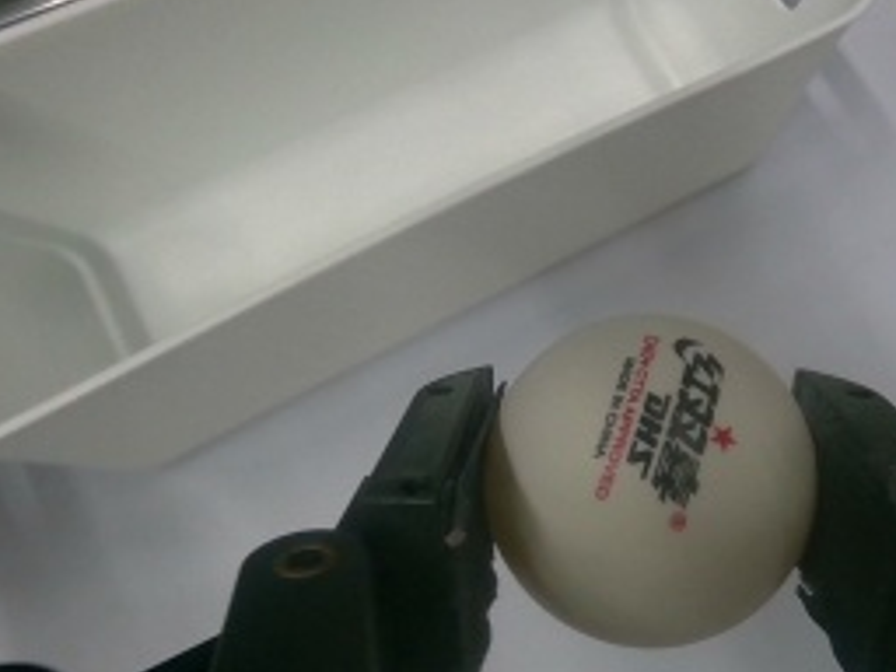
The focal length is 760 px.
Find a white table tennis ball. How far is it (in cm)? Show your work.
Position in the image: (652, 446)
Edges: (488, 481), (813, 481)
Apparent span = 813 − 488 = 325 px
Physical span ≈ 3.8 cm
Distance = focal length × physical span / apparent span = 760 × 3.8 / 325 = 8.9 cm
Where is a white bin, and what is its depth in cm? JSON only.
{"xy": [208, 180], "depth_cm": 27.8}
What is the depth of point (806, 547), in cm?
9.2
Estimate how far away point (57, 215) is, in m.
0.26
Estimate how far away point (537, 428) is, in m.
0.09
